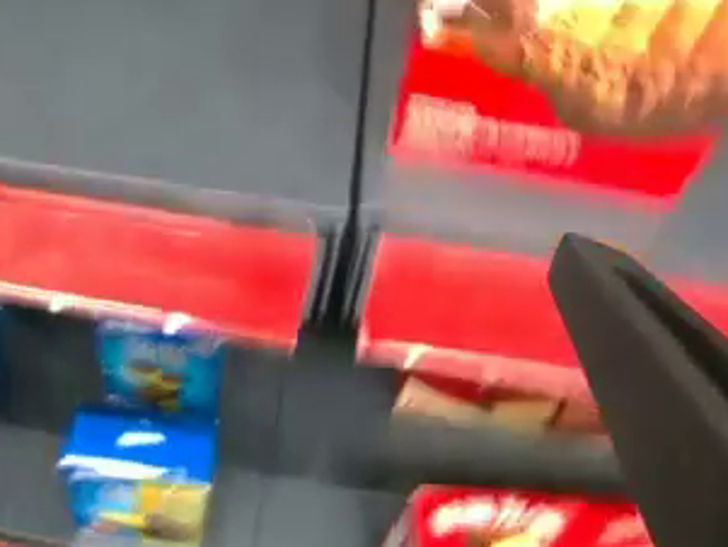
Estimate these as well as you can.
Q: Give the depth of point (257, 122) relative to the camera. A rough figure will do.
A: 21cm.
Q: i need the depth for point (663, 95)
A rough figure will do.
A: 19cm.
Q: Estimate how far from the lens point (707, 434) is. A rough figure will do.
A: 9cm.
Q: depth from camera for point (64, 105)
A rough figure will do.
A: 20cm.
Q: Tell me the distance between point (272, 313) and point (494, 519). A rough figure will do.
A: 22cm.
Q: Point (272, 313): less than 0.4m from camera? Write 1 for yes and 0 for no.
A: 1
